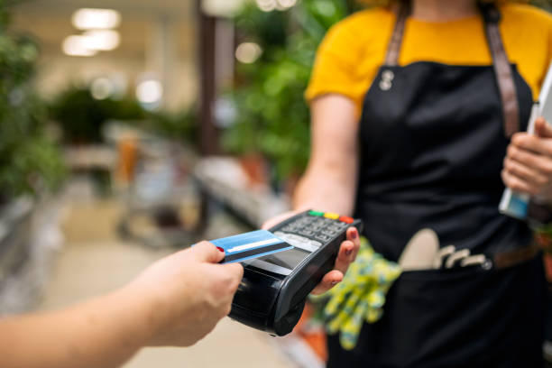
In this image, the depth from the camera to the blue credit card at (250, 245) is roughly 29.0 in.
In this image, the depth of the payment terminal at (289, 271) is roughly 29.4 in.
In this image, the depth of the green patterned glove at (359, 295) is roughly 41.6 in.
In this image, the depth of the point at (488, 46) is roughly 40.3 in.
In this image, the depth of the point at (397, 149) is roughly 40.3 in.
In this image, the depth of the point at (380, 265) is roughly 41.1 in.
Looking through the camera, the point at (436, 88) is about 40.7 in away.
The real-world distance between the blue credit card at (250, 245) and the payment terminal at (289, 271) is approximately 1.9 in.
